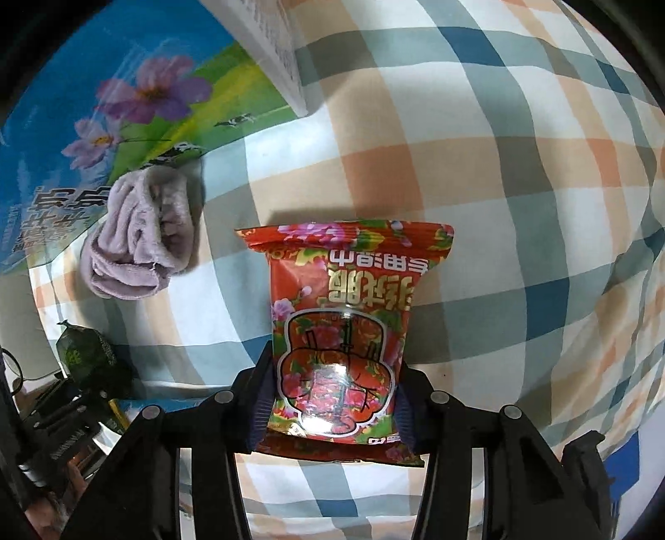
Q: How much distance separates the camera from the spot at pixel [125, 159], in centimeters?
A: Approximately 8.9cm.
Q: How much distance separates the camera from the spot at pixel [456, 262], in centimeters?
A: Approximately 12.2cm.
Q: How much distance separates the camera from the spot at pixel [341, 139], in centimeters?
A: Approximately 11.8cm.
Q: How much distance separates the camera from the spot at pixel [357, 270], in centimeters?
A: Approximately 8.9cm.
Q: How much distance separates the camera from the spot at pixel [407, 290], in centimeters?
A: Approximately 8.9cm.
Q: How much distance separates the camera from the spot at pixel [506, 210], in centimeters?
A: Approximately 11.0cm.
